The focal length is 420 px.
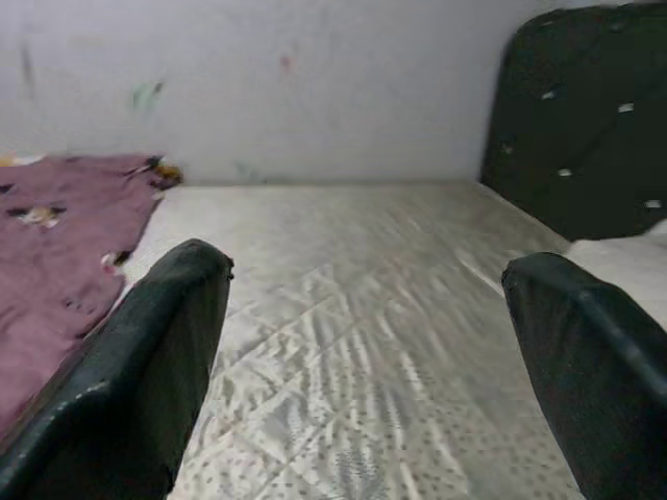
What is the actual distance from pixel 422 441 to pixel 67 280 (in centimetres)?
71.4

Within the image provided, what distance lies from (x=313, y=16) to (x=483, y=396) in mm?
1153

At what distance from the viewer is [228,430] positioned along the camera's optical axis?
0.560 m

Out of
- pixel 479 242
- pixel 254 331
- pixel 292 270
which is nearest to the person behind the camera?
pixel 254 331

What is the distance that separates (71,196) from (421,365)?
3.417 ft

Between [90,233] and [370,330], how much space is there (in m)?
0.708

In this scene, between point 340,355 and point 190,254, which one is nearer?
point 190,254

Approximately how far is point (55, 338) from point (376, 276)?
0.602m

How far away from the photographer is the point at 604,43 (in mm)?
1004

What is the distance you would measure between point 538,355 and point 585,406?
0.054 ft

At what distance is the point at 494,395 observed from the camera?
63.8 centimetres

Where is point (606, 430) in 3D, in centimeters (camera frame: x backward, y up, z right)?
(-6.8, -3.0, 4.4)

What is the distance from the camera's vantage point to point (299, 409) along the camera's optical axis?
59.4cm

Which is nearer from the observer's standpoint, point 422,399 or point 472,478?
point 472,478

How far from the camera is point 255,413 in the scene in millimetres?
588

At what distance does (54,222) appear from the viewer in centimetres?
104.1

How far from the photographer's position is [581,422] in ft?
0.246

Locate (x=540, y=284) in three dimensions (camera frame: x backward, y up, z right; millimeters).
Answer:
(-86, -8, 42)

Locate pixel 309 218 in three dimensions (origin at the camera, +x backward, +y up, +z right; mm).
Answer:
(-1214, 79, -72)

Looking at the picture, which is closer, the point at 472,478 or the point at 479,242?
the point at 472,478

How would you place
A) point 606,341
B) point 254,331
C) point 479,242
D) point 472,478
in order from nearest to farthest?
point 606,341 → point 472,478 → point 254,331 → point 479,242

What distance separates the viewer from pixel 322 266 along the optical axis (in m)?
0.966

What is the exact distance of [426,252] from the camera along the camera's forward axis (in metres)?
1.054
